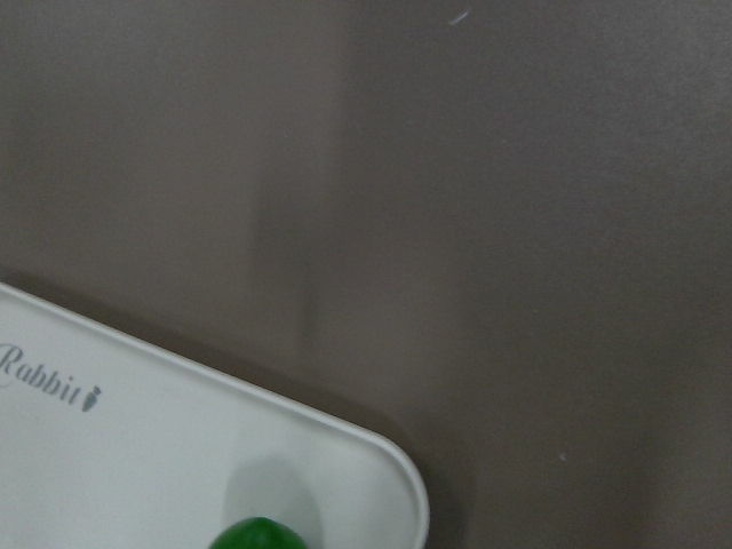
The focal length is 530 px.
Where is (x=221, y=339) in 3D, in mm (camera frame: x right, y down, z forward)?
(-75, 34, 272)

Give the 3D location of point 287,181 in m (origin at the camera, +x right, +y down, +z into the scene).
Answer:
(-0.040, -0.046, 0.264)

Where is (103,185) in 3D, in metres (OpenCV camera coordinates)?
(-0.148, -0.049, 0.297)

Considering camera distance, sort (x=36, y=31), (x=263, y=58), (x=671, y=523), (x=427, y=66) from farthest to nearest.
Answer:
(x=36, y=31)
(x=263, y=58)
(x=427, y=66)
(x=671, y=523)

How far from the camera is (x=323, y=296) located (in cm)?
25.7

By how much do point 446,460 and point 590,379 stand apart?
7.2 cm

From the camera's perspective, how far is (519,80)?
232 mm

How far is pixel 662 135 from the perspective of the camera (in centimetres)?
21.5

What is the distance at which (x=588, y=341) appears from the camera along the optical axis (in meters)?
0.221

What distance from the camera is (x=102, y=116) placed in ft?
0.982

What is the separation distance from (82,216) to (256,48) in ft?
0.450

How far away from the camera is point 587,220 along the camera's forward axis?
22.3 centimetres

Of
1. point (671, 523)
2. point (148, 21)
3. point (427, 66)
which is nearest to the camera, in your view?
point (671, 523)

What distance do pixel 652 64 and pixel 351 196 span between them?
0.139 m

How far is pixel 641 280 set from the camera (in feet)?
0.707

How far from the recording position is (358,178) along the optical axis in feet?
0.831

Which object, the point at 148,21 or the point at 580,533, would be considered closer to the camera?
the point at 580,533

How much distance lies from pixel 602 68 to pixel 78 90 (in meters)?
0.279

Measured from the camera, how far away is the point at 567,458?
0.729 feet

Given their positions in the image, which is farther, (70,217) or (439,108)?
(70,217)

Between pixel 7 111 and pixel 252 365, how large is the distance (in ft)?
0.733

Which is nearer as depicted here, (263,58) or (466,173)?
(466,173)

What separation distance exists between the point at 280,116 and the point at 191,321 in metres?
0.116
